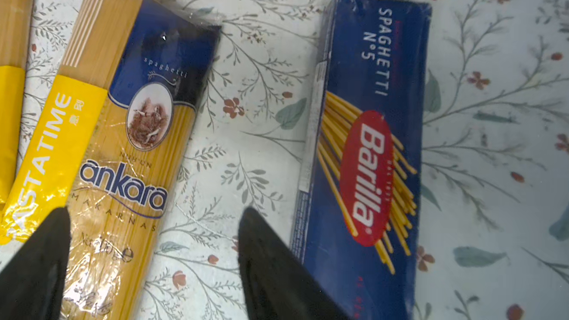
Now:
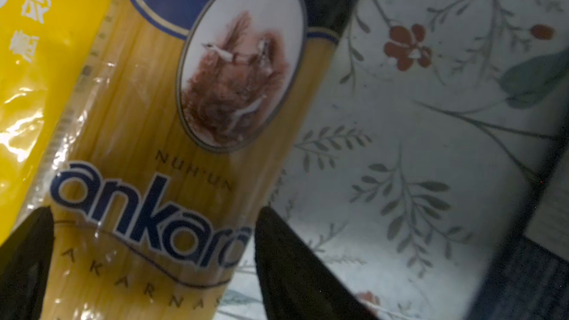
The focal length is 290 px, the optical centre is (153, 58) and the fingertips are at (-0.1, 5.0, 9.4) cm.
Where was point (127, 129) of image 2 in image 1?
[110, 145]
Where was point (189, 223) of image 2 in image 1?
[134, 183]
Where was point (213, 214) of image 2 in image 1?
[144, 178]
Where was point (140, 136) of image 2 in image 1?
[114, 147]
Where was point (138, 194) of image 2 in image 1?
[113, 172]
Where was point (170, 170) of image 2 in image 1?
[126, 160]
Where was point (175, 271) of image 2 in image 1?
[130, 206]
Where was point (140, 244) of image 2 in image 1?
[115, 194]
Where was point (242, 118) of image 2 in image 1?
[151, 136]
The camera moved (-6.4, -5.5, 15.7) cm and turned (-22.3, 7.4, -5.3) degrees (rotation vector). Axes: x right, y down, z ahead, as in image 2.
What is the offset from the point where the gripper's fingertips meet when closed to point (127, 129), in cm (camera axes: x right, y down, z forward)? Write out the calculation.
In image 1: (110, 145)
Lens distortion: small, but non-square pixels can throw off triangulation
Depth by eye: about 9.1 cm
Right of the camera = (x - centre x) * depth / focal length = (127 - 153) * 9.1 / 290 = -0.8 cm
Down from the camera = (y - centre y) * depth / focal length = (129 - 58) * 9.1 / 290 = 2.2 cm
Offset = (right, down, depth) - fingertips = (-0.8, 2.2, 9.1) - (-0.1, 5.0, 9.4) = (-0.7, -2.8, -0.3) cm
Between the fingers? no
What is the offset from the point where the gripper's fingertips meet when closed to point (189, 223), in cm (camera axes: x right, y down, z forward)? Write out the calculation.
In image 1: (134, 183)
Lens distortion: small
With the camera's turn undone = (134, 183) rotated by (22.3, -7.4, 5.3) degrees = (93, 60)
Shift in y = 60 - 223 = -163 px
Pixels from centre = 60 - 58 = 2 px
Depth = (focal length * move down - pixels from centre * move ahead) / shift = (290 * (-5.5) - 2 * 15.7) / (-163) = (-1595 - 31.4) / (-163) = -1626.4 / (-163) = 10.0 cm
Right of the camera: about 1.2 cm
Down from the camera: about 5.4 cm
Offset = (right, down, depth) - fingertips = (1.2, 5.4, 10.0) - (-0.1, 5.0, 9.4) = (1.3, 0.4, 0.6) cm
Between the fingers? yes
